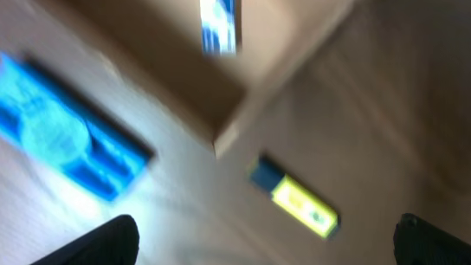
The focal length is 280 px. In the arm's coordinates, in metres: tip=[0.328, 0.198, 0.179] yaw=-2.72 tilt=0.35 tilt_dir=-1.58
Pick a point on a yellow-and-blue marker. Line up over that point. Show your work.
Yellow-and-blue marker: at (298, 205)
Where the gripper would land: (236, 147)
Error right in the picture ≈ 0.063 m
Error up in the picture ≈ -0.062 m
Picture right, in the arm's axes = (cos(yaw), sin(yaw)) = (cos(-2.72), sin(-2.72)) = (-0.912, -0.409)
Picture up, in the arm's axes = (-sin(yaw), cos(yaw)) = (0.409, -0.912)
Move = error right × picture right + error up × picture up = 0.063 × (-0.912, -0.409) + (-0.062) × (0.409, -0.912) = (-0.083, 0.031) m
New position = tip + move = (0.328, 0.198) + (-0.083, 0.031) = (0.245, 0.229) m
Distance to move = √((-0.083)² + 0.031²) = 0.089 m
Lined up before moving (within 0.02 m)? 0.089 ≥ 0.02, so no
